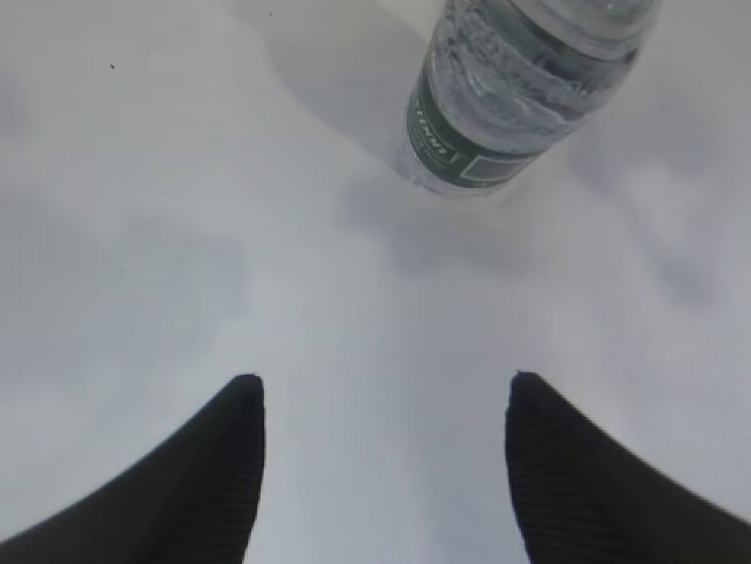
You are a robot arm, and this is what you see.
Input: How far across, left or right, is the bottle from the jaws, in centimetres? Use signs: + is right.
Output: 3.5
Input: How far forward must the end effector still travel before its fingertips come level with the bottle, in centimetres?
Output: 6.0
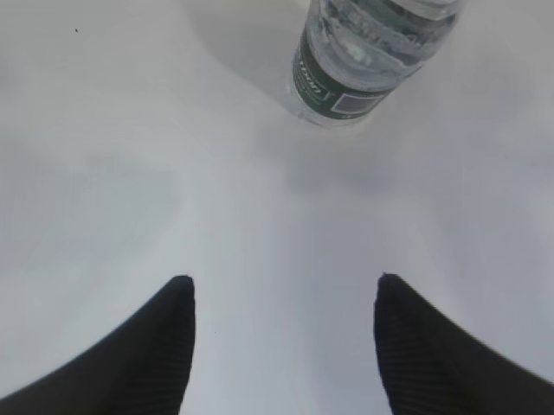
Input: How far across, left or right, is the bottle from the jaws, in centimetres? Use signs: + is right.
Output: 3.0
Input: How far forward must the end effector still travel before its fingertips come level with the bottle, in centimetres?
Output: 7.5
